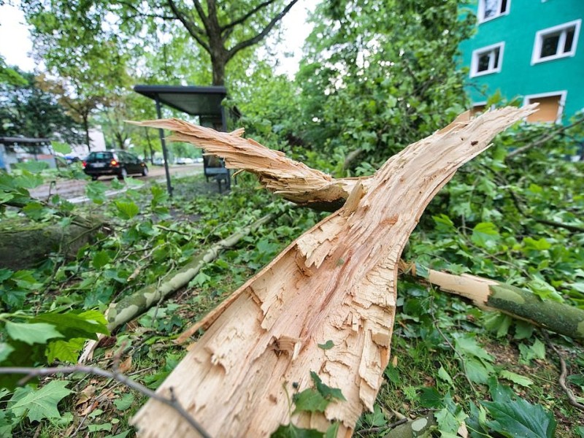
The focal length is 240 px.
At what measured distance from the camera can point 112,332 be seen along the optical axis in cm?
162

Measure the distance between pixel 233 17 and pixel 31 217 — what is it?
12230 mm

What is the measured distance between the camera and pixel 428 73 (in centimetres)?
421

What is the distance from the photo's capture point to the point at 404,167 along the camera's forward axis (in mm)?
1791

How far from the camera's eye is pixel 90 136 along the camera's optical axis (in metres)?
33.8

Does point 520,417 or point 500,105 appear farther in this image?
point 500,105

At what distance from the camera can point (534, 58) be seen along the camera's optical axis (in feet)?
41.5

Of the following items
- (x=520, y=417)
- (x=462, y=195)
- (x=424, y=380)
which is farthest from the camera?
(x=462, y=195)

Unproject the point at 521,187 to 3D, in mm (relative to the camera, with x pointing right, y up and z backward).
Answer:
(3949, 546, -4145)

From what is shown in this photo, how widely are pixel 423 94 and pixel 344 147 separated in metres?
1.81

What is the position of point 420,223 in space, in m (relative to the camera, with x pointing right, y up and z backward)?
(1.64, -0.06, -3.08)

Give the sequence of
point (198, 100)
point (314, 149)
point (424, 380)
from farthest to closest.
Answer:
point (314, 149) > point (198, 100) > point (424, 380)

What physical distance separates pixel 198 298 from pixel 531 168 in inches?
236

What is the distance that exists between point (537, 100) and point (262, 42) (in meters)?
15.2

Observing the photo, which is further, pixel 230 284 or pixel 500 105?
pixel 500 105

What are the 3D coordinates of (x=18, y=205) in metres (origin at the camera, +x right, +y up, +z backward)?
(-2.50, 0.12, -2.21)

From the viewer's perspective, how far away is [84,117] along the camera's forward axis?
2272 cm

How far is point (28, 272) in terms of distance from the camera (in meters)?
1.65

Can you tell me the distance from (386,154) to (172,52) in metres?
13.9

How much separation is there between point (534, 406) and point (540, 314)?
812 mm

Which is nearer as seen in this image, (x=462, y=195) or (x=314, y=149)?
(x=462, y=195)

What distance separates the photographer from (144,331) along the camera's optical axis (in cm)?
166

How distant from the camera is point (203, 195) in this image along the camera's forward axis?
22.6ft
